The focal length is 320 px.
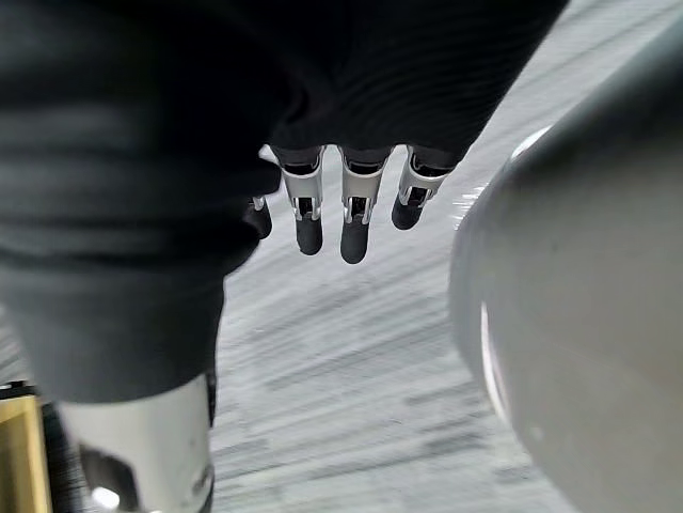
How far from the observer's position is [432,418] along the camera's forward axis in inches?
21.34

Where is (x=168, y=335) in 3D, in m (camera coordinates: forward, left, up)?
(0.055, 0.028, -0.011)

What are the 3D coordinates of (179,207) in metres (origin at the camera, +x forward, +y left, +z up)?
(0.047, 0.022, 0.009)

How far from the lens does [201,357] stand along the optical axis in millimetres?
62

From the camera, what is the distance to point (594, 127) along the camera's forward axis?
0.598 ft

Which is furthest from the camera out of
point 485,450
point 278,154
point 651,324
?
point 485,450

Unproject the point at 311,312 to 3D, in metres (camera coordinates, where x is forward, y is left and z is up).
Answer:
(0.671, 0.044, -0.092)

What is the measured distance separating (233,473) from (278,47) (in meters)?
0.854

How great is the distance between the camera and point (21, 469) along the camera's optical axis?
79.3 centimetres

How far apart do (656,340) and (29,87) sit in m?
0.243

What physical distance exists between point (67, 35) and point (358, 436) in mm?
660

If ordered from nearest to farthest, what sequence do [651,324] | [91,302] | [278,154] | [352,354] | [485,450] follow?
[91,302], [278,154], [651,324], [485,450], [352,354]

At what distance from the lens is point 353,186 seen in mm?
135

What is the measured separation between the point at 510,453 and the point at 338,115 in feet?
1.934

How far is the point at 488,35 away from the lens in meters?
0.053

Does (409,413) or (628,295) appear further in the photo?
(409,413)

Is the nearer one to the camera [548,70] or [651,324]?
[651,324]

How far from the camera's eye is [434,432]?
0.538 metres

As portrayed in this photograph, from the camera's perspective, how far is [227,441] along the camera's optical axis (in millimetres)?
730

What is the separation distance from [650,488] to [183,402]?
0.908 ft

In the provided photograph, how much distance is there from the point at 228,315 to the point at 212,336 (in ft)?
2.461

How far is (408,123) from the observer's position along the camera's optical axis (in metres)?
0.069
